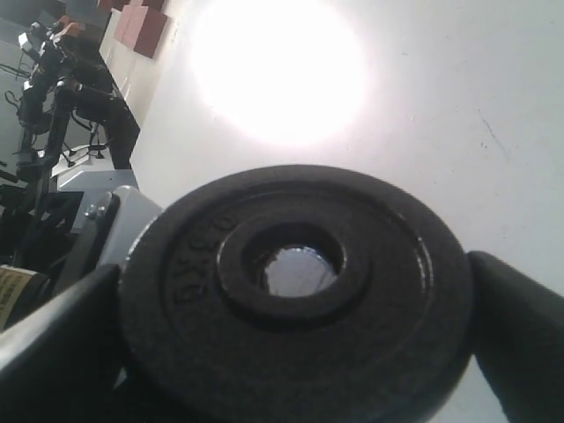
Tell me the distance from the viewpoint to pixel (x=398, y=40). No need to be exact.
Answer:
approx. 0.35 metres
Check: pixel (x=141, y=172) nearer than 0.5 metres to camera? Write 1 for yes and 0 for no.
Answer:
0
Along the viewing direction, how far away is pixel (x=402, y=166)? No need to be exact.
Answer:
approx. 0.32 metres
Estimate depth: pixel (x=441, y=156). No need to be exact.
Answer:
approx. 0.29 metres
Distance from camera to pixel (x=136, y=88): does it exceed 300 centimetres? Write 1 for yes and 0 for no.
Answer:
0
